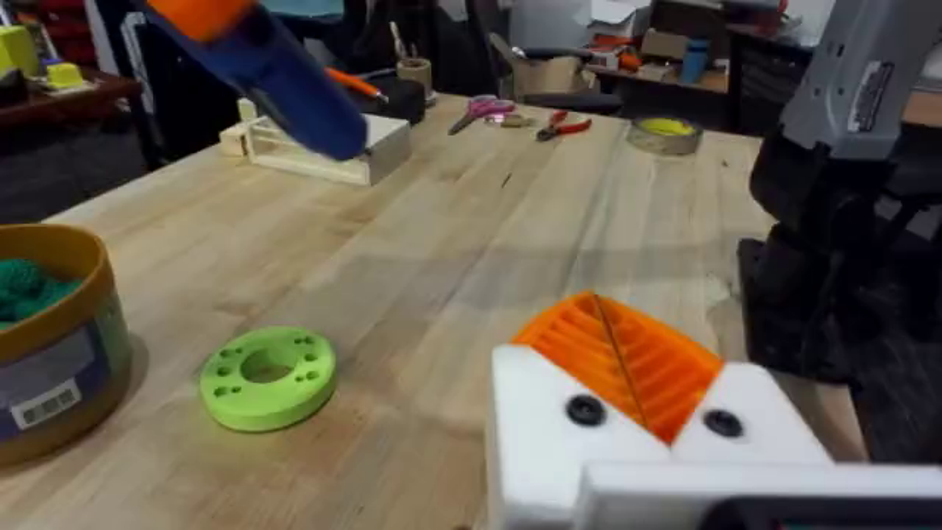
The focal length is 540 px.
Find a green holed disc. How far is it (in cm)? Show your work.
Location: (267, 377)
Endpoints: (200, 379), (334, 379)
Size in the image = 334 - 200 = 134 px
Real size ≈ 8.8 cm
Depth = focal length * real size / size in the image = 540 * 8.8 / 134 = 35.5 cm
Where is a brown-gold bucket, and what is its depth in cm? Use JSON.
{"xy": [66, 346], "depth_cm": 30.3}
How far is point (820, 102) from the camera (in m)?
0.371
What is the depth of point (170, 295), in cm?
46.6
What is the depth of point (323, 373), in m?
0.365
